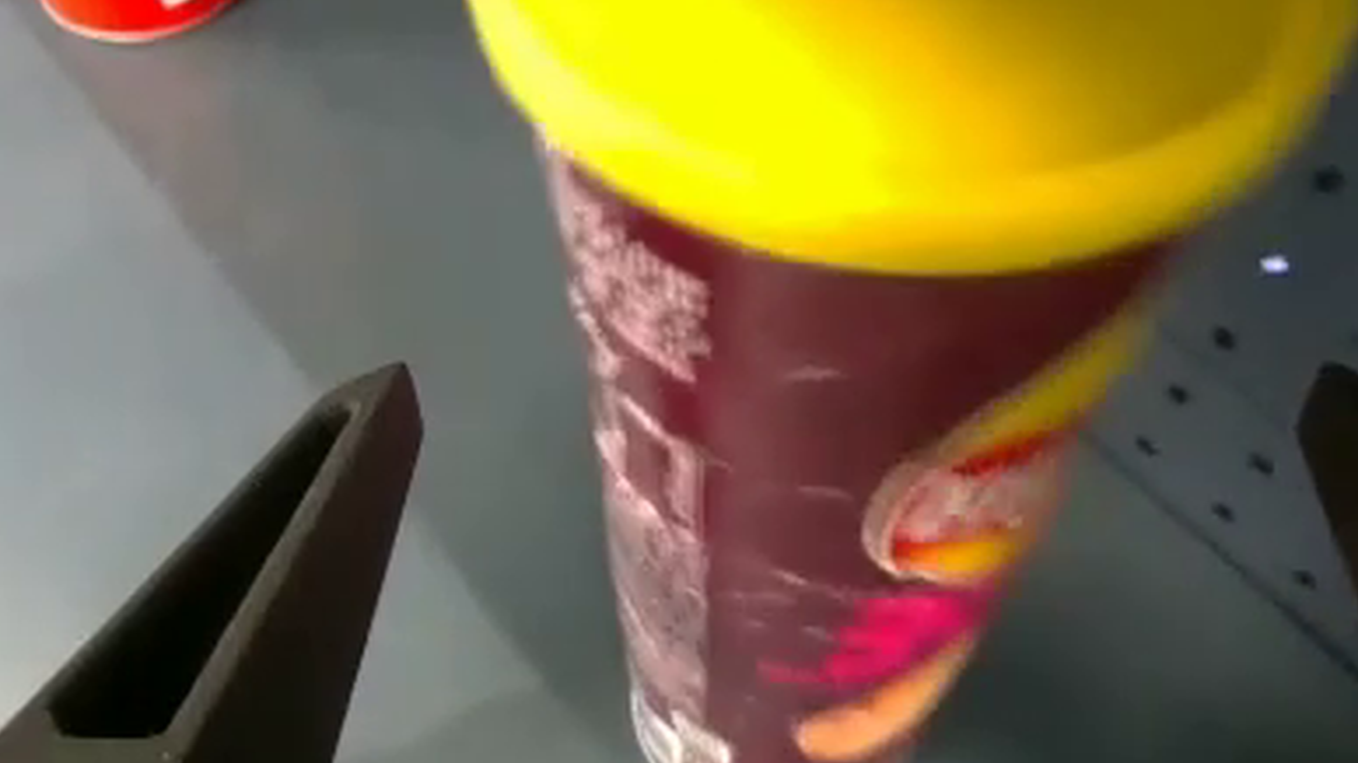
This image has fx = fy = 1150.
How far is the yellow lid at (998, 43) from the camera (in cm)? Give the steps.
Real span ≈ 6.2 cm
Edges: (484, 43), (1349, 43)
Span in pixels = 1349 − 484 = 865 px
Depth = focal length × real span / span in pixels = 1150 × 6.2 / 865 = 8.2 cm
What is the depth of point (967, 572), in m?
0.13
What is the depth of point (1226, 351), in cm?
25.8
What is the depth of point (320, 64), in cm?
36.8
